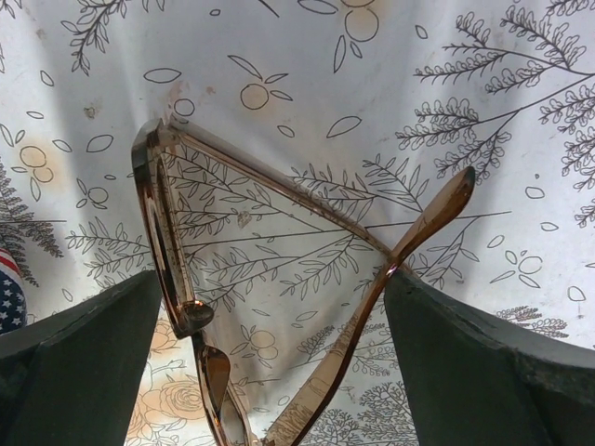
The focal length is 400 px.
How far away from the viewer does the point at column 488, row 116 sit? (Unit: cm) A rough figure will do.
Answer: 13 centimetres
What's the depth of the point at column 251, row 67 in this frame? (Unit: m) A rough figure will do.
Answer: 0.12 metres
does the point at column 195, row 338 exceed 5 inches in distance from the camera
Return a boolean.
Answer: true
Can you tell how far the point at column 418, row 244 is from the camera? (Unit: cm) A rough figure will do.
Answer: 15 centimetres
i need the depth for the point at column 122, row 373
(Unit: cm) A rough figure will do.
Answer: 11 centimetres
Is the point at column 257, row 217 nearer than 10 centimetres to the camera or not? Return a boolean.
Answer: false
